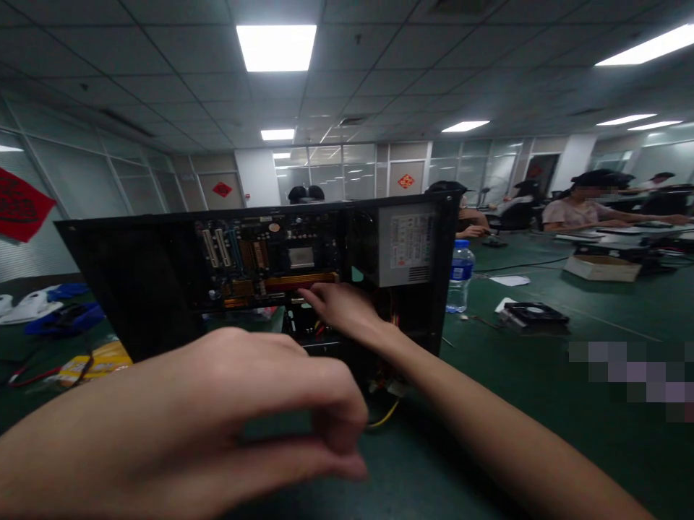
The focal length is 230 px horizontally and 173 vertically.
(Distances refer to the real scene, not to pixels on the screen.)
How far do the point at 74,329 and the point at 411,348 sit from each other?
719 mm

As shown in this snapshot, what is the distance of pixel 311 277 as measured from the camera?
42.3 centimetres

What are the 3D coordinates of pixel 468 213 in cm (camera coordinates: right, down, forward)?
(77.7, -40.9, 164.8)

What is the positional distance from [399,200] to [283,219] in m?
0.204

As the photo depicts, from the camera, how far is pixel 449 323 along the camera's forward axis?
1.879ft

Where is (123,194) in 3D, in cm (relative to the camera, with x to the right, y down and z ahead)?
(-345.8, -136.4, 296.6)

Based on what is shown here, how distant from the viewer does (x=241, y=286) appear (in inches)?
15.45

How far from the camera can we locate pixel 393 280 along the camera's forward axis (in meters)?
0.310

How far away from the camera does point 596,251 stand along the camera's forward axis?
101.3 centimetres

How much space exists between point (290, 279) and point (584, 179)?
2.850 metres

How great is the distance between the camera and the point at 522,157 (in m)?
8.497

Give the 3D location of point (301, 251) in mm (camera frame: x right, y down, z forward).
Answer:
(-84, -22, 404)

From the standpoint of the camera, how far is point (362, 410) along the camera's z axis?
0.090m

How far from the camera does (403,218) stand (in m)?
0.277

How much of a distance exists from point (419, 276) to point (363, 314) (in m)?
0.101

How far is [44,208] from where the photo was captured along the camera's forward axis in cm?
185.4
